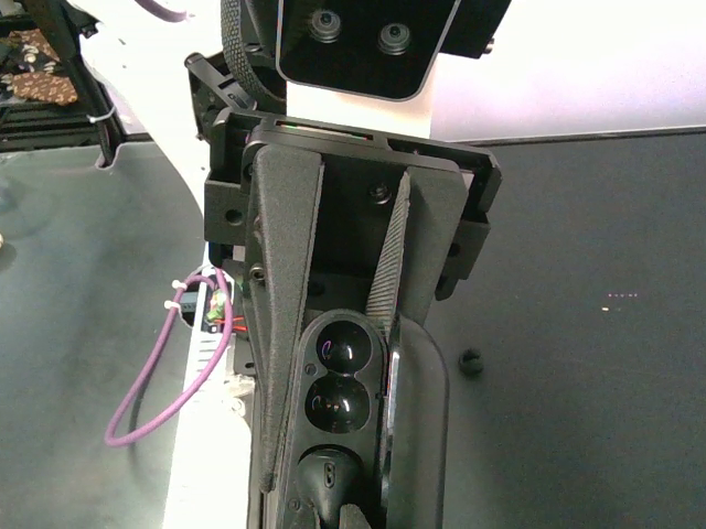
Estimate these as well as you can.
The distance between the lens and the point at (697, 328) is 19.9 inches.
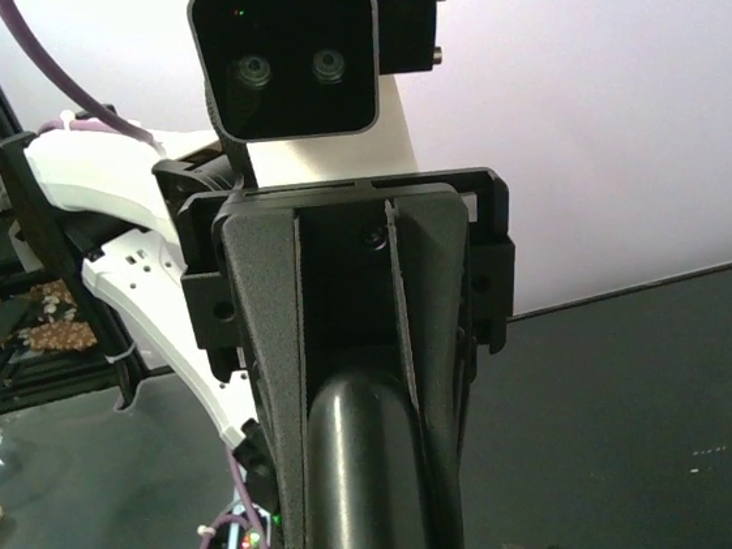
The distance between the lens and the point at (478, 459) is 22.1 inches.
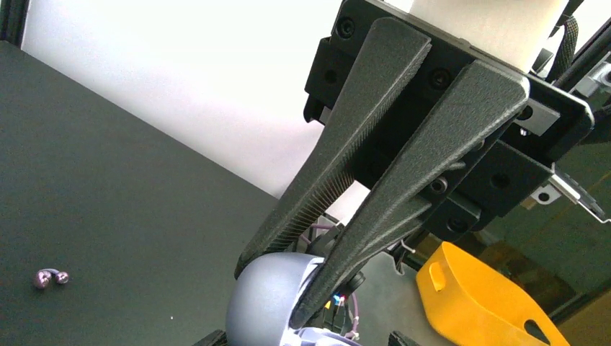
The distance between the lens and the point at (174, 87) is 26.5 inches.
